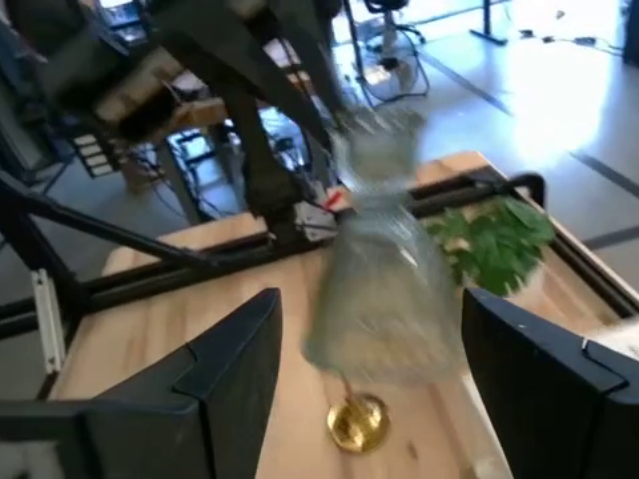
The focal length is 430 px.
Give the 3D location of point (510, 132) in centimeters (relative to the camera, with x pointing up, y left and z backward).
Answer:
(66.4, -118.5, -261.0)

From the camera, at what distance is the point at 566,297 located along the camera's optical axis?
20.36 inches

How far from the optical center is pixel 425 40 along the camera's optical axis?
4582 mm

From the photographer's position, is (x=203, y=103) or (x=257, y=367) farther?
(x=203, y=103)

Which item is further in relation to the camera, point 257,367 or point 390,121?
point 390,121

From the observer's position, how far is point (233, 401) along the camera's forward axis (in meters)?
0.069

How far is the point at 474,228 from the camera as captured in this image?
1.620 feet

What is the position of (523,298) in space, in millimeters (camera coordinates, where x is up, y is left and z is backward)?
(-69, -238, -491)

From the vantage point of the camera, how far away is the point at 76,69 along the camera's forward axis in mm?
176

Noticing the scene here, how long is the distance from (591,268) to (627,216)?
161.1cm

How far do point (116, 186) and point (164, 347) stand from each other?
293.1 cm

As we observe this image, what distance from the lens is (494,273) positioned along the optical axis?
0.441 m

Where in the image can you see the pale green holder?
(381, 272)

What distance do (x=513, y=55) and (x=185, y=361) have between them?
4291 mm

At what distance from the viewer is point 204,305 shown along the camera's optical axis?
679 mm

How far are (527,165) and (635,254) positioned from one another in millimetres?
826

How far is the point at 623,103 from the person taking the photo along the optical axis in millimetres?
2563

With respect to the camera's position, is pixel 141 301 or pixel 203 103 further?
pixel 203 103
